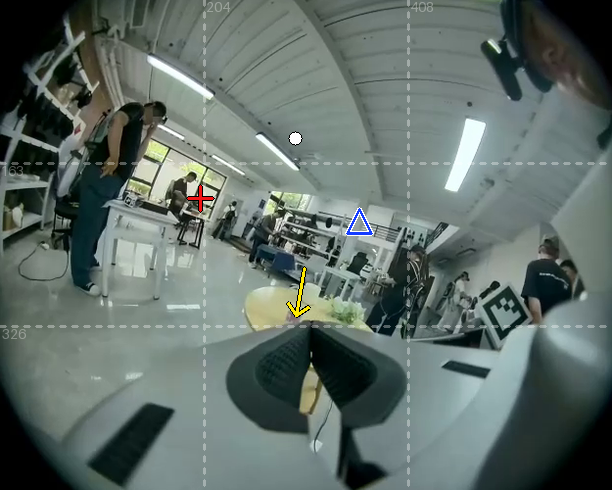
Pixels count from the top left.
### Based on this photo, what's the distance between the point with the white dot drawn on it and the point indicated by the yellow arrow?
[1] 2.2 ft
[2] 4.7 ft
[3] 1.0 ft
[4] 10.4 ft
[4] 10.4 ft

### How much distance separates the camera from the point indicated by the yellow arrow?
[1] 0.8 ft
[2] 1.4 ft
[2] 1.4 ft

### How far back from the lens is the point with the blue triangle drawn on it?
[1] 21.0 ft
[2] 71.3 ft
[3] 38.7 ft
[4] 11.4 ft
[4] 11.4 ft

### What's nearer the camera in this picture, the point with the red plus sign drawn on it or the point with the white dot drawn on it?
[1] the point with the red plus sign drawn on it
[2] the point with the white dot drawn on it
[2] the point with the white dot drawn on it

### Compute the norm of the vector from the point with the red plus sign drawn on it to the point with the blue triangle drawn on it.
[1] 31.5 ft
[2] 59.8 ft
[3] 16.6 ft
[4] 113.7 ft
[3] 16.6 ft

